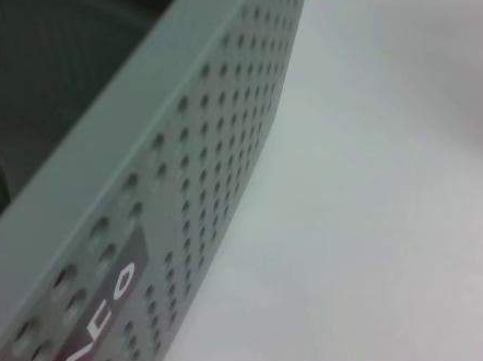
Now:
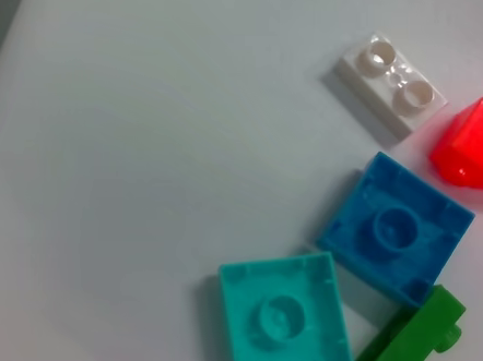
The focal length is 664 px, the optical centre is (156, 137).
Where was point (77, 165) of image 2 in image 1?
[298, 307]
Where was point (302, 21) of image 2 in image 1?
[482, 207]
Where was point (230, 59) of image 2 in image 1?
[424, 232]
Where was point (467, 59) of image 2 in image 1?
out of view
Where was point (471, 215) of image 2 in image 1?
out of view
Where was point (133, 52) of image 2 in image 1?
[341, 220]
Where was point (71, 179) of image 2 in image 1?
[294, 318]
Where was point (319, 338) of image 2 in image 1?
out of view
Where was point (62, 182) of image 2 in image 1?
[287, 320]
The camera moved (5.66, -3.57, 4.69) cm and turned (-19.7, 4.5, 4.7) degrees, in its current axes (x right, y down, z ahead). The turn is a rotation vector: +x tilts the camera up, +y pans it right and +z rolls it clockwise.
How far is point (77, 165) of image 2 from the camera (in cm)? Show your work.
Same point in image 1: (298, 307)
Lens distortion: small
Corrected for the turn = (298, 307) rotated by (19.7, -4.5, -4.7) degrees = (245, 65)
Shift in x = 245 − 77 = 168 px
Pixels from centre = 245 − 156 = 89 px
Depth = (focal length × move right − pixels from centre × move ahead) / shift = (664 × 5.66 − 89 × 4.69) / 168 = (3758.24 − 417.41) / 168 = 3340.83 / 168 = 19.9 cm
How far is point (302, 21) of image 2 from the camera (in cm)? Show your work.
Same point in image 1: (482, 207)
Lens distortion: small
Corrected for the turn = (482, 207) rotated by (19.7, -4.5, -4.7) degrees = (423, -48)
Shift in x = 423 − 302 = 121 px
Pixels from centre = 423 − 156 = 267 px
Depth = (focal length × move right − pixels from centre × move ahead) / shift = (664 × 5.66 − 267 × 4.69) / 121 = (3758.24 − 1252.23) / 121 = 2506.01 / 121 = 20.7 cm
